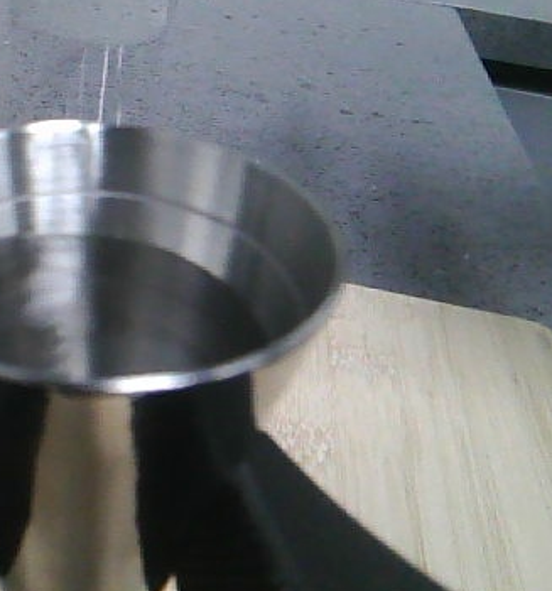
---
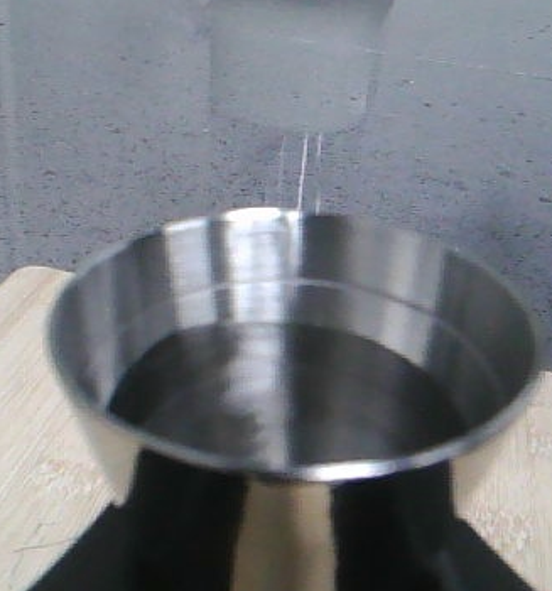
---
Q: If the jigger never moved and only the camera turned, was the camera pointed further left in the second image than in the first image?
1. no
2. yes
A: 2
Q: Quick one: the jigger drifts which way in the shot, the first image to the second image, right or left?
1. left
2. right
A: 2
